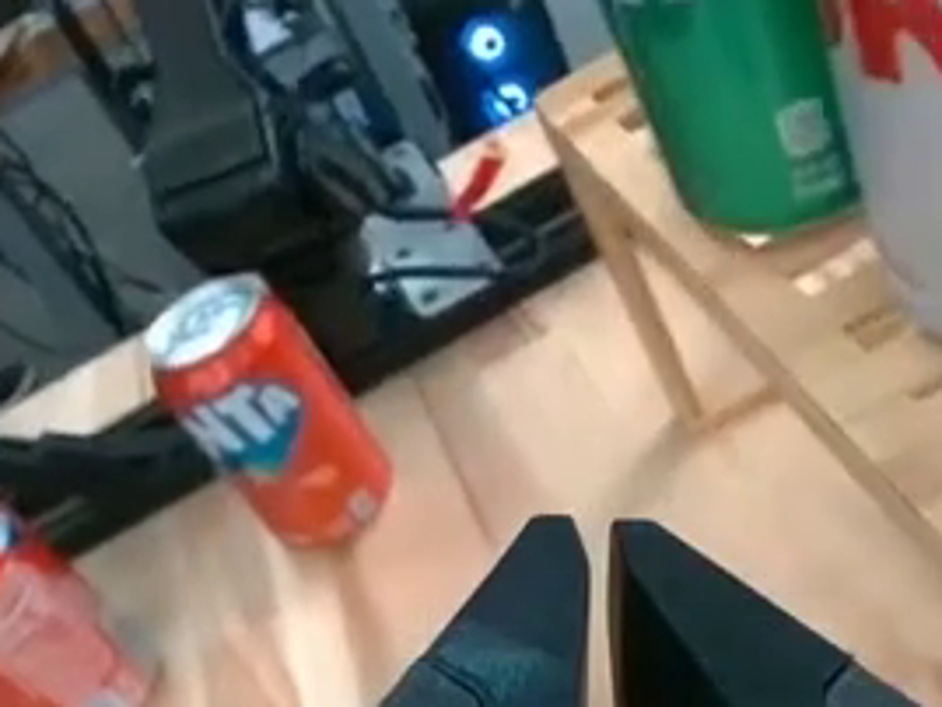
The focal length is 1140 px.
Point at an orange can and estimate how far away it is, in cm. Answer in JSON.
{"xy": [253, 393], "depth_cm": 46.6}
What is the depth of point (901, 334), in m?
0.248
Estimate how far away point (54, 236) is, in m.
1.570
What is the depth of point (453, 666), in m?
0.074
